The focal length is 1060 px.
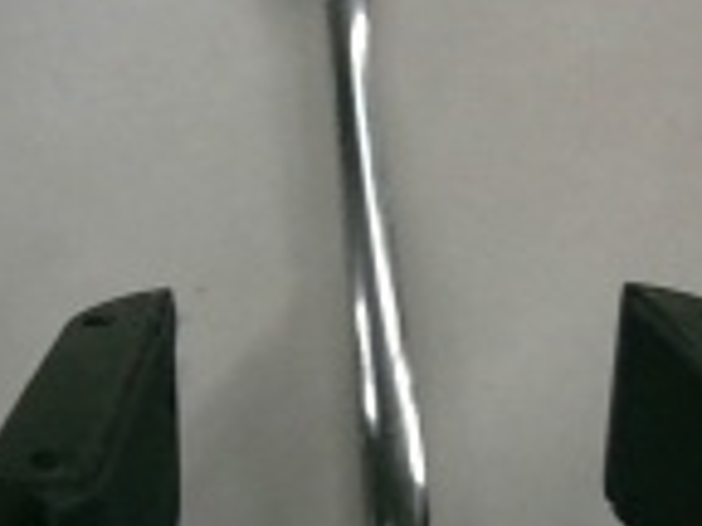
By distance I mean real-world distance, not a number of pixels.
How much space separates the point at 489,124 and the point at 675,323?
6.3cm

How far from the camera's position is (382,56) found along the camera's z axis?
14.8 cm

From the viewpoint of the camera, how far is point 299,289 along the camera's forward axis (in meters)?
0.138

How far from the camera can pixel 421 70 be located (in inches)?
5.84

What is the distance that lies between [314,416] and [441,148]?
1.61 inches

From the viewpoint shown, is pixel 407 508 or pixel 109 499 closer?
pixel 109 499

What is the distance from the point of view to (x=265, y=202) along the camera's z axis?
0.140 m

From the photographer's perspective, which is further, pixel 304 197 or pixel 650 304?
pixel 304 197

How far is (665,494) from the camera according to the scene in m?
0.091

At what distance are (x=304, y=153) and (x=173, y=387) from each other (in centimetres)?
5.3

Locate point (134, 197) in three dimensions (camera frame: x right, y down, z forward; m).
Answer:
(-0.028, -0.008, 0.137)

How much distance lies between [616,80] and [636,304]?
6.6 cm

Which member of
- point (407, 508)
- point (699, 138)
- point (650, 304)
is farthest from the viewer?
point (699, 138)

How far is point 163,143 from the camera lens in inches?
5.48

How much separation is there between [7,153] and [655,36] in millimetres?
93

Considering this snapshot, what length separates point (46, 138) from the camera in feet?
0.448

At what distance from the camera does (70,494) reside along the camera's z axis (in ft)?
0.221

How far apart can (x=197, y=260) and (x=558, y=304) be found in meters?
0.049

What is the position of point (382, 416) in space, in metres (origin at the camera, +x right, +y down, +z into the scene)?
(0.004, 0.020, 0.135)

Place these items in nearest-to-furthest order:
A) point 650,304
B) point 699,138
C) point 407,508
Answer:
point 650,304 < point 407,508 < point 699,138

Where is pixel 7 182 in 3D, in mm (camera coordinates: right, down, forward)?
(-44, -10, 134)

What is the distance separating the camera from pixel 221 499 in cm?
12.9
